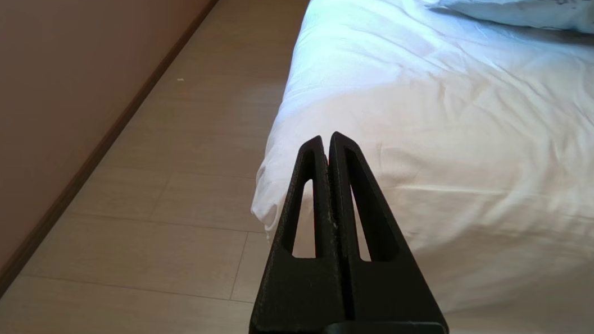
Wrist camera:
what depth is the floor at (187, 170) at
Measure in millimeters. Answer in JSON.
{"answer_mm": 1179}
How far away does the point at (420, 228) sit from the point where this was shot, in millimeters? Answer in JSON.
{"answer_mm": 394}
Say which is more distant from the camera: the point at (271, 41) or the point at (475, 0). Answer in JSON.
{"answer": "point at (271, 41)"}
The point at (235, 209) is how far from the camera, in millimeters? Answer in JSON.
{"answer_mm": 1058}
